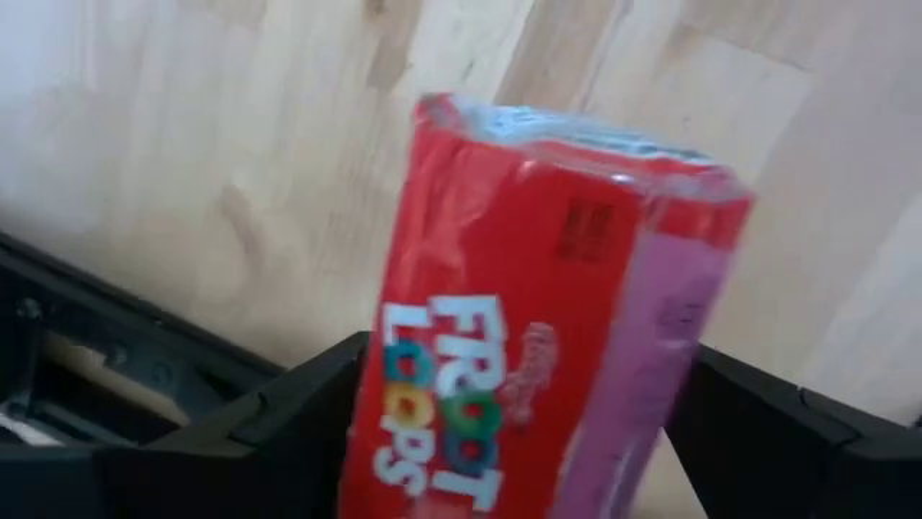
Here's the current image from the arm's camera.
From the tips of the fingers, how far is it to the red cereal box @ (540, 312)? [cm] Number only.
4.7

